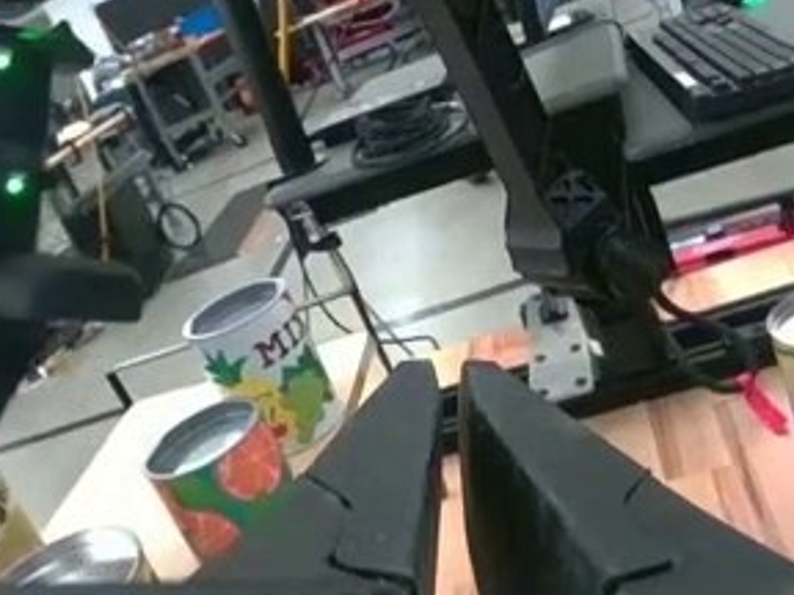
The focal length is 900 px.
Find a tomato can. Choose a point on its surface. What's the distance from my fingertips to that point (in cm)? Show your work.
Where the fingertips would meet: pixel (448, 398), depth ≈ 11.0 cm
Tomato can: pixel (213, 466), depth ≈ 41.0 cm
Forward = object depth − fingertip depth = 41.0 − 11.0 = 30.0 cm
Right of the fingertips ≈ -8.0 cm
Down from the fingertips ≈ 8.4 cm
Total distance = √(forward² + right² + down²) = √(30.0² + (-8.0)² + 8.4²) = 32.2 cm
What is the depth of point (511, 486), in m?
0.078
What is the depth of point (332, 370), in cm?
56.2
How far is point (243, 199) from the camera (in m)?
4.974
